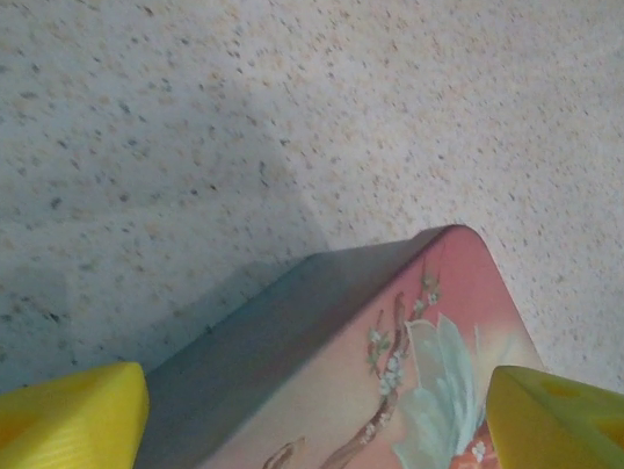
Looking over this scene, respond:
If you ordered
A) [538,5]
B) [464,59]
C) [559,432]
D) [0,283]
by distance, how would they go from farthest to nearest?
[538,5]
[464,59]
[0,283]
[559,432]

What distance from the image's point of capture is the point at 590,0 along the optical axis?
1.369 feet

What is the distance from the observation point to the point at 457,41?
29.9 centimetres

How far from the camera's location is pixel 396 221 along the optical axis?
0.248m

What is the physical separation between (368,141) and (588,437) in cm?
19.7

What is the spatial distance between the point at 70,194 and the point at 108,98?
0.041 m

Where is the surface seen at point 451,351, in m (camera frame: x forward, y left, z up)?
(0.139, -0.043, -0.036)

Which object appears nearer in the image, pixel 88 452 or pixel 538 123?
pixel 88 452

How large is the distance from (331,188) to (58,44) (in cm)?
13.1

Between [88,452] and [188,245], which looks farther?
[188,245]

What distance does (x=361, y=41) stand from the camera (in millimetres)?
251

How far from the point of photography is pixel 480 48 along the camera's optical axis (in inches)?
12.28

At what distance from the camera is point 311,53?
0.231 meters

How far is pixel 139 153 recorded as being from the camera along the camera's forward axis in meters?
0.179

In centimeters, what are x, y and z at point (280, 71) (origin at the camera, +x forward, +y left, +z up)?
(21.9, 1.6, 8.0)

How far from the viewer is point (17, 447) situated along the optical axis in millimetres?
61

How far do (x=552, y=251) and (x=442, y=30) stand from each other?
175mm

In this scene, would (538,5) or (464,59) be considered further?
(538,5)

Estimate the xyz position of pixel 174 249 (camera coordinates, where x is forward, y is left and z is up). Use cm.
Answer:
(18.2, 5.5, -0.6)

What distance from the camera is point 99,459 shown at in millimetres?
76

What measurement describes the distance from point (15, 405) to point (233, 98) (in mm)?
160

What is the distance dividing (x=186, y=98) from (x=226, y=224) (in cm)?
5.7

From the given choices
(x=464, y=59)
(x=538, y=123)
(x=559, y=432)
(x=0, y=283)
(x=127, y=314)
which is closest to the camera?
(x=559, y=432)
